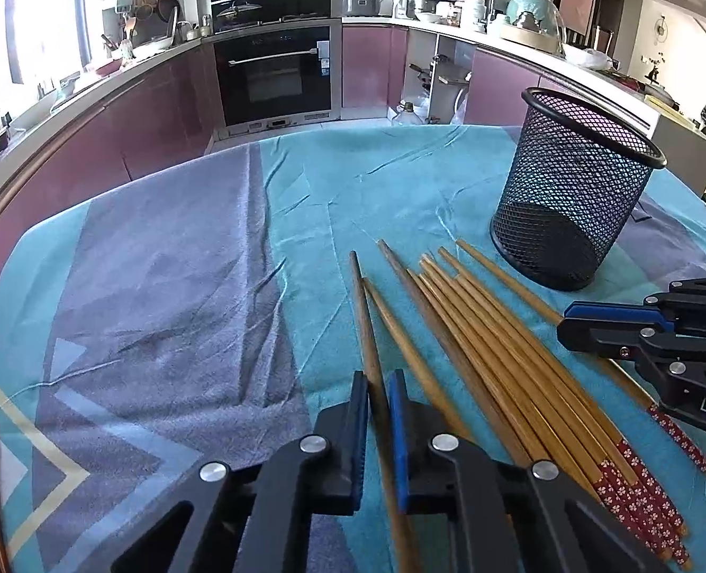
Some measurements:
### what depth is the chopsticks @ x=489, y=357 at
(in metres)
about 0.135 metres

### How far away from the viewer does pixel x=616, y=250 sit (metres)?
about 0.191 metres

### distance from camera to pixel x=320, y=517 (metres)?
about 0.095 metres

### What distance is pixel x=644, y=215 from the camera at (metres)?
about 0.223 metres

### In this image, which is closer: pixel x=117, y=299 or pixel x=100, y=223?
pixel x=117, y=299

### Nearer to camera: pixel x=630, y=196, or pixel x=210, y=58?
pixel x=630, y=196

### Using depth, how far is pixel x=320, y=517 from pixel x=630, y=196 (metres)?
about 0.200 metres

